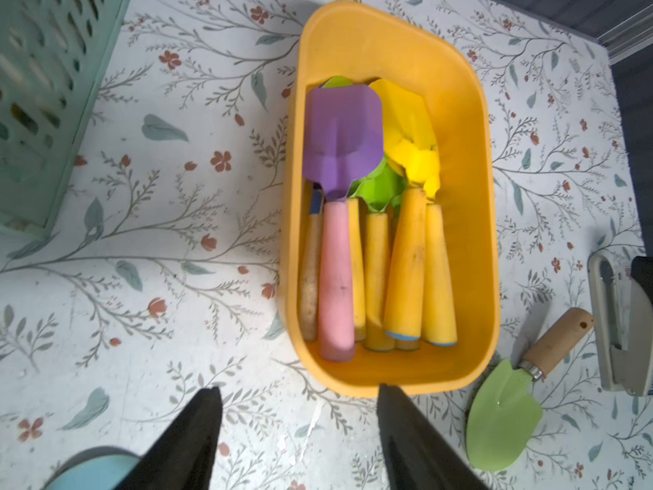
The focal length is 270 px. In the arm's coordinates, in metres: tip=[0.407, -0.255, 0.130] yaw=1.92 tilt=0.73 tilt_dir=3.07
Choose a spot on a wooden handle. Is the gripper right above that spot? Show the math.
Wooden handle: at (559, 341)
Where the gripper would land: (241, 348)
Error right in the image ~ 0.312 m
Error up in the image ~ -0.007 m, after correcting for the viewing angle (in raw pixels, the point is above the landing spot)
Image right, in the arm's axes = (cos(yaw), sin(yaw)) = (cos(1.92), sin(1.92)) = (-0.342, 0.940)
Image up, in the arm's axes = (-sin(yaw), cos(yaw)) = (-0.940, -0.342)
Move = error right * image right + error up * image up = 0.312 * (-0.342, 0.940) + (-0.007) * (-0.940, -0.342) = (-0.100, 0.296) m
Goal = tip + move = (0.407, -0.255) + (-0.100, 0.296) = (0.307, 0.041) m
Distance to move = sqrt((-0.100)**2 + 0.296**2) = 0.312 m
Lined up (within 0.02 m)? 0.312 >= 0.02, so no
